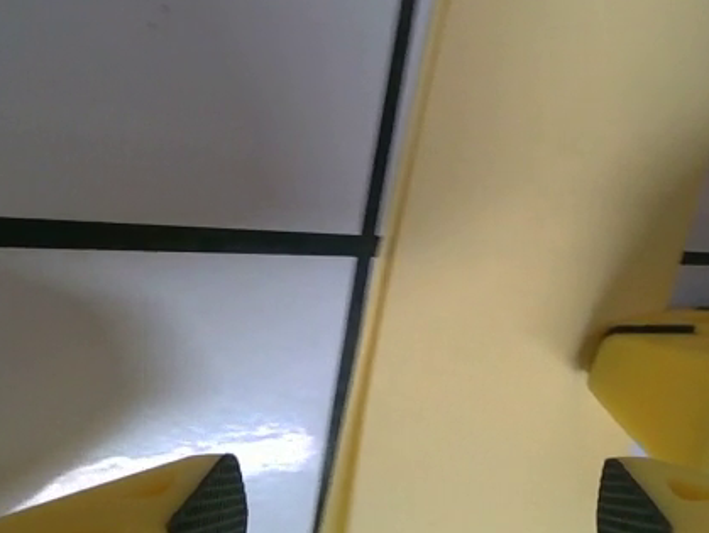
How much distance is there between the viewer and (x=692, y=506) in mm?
72

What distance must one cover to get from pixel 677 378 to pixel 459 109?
0.248 ft

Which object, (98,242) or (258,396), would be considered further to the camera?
(258,396)

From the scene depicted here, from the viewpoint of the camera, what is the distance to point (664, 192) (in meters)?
0.17

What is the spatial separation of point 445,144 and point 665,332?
0.08m

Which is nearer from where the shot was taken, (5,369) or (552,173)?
(5,369)

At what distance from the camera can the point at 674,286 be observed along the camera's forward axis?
185mm

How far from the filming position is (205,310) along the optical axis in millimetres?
108

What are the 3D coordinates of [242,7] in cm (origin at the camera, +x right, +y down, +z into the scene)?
(-1.6, -3.8, 9.8)

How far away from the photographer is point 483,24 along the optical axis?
12.2 cm

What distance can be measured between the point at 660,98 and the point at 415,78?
7.7 centimetres

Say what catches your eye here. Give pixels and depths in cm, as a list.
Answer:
- sheet [584,87]: 14.2 cm

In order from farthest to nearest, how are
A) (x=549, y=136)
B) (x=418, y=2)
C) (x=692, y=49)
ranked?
(x=692, y=49), (x=549, y=136), (x=418, y=2)

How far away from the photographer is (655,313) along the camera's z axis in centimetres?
17.9

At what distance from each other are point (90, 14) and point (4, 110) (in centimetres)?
1.6

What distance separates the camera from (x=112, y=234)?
0.318ft

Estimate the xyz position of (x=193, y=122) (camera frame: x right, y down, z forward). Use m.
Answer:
(-0.023, -0.021, 0.099)

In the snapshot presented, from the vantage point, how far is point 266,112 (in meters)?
0.10
